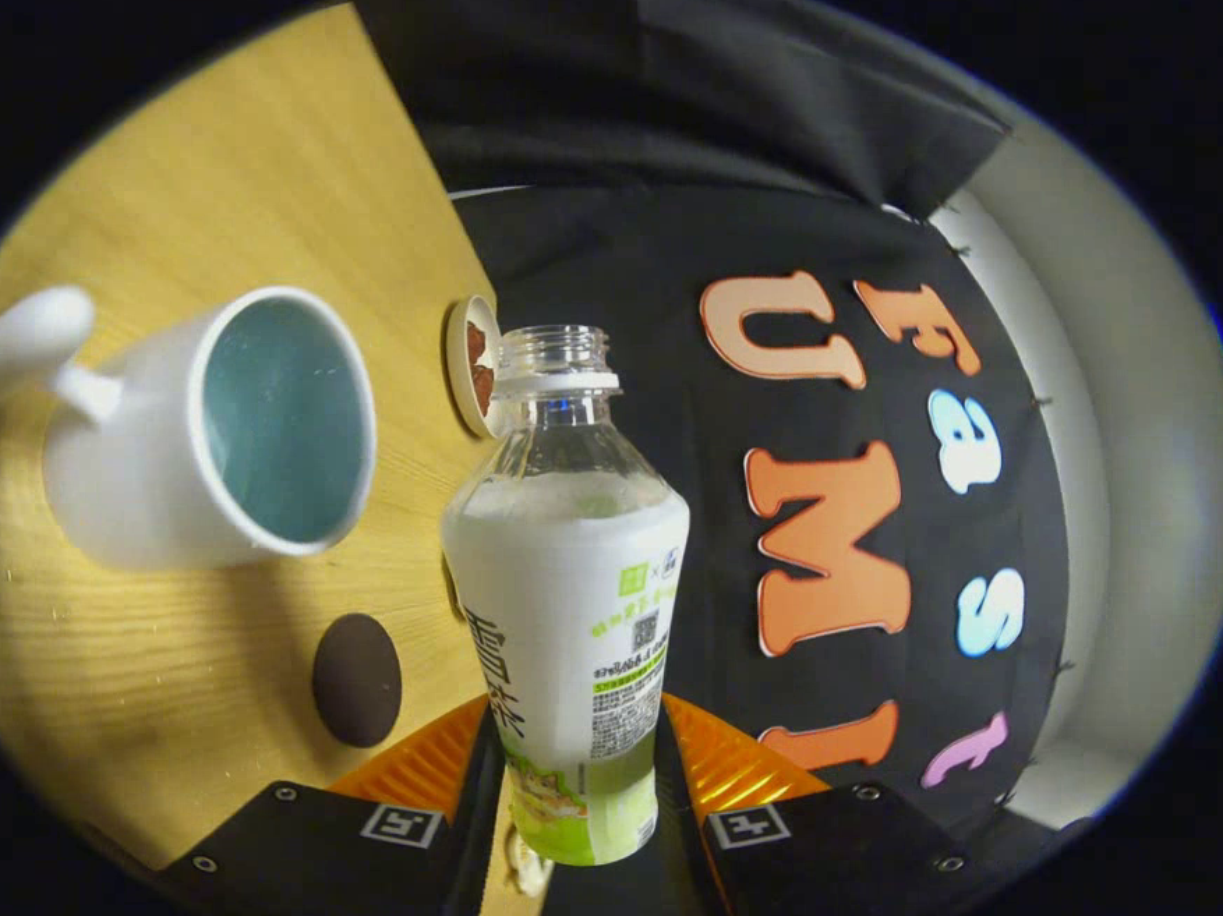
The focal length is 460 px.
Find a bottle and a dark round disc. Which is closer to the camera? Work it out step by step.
Bottle: pixel (566, 517), depth ≈ 8.2 cm
Dark round disc: pixel (356, 675), depth ≈ 19.2 cm
Depths: 8.2 < 19.2
Closer: bottle
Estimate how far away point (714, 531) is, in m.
0.55
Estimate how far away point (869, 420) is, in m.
0.57
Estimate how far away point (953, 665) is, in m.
0.50
